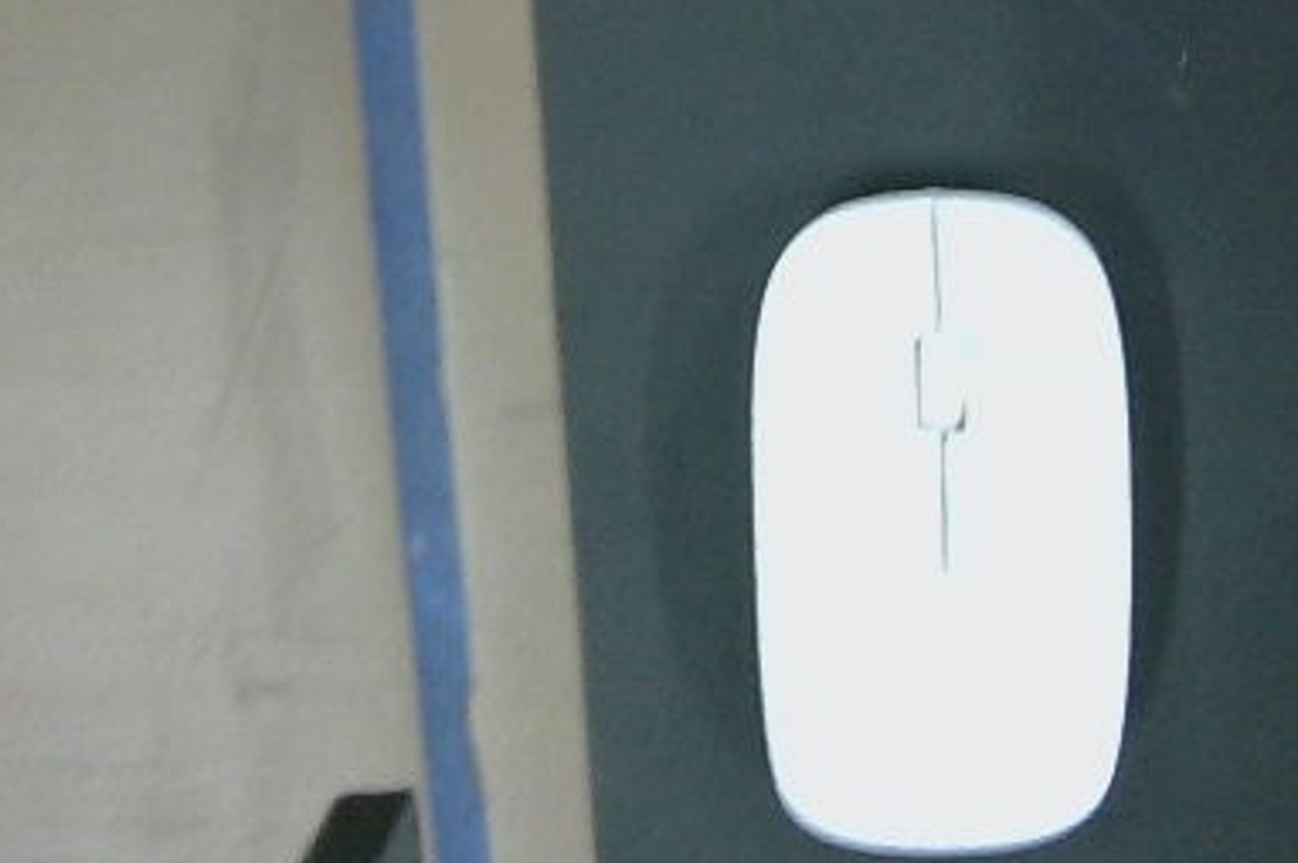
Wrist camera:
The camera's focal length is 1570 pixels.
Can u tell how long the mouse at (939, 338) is I'd put the mouse at (939, 338) at 0.111 m.
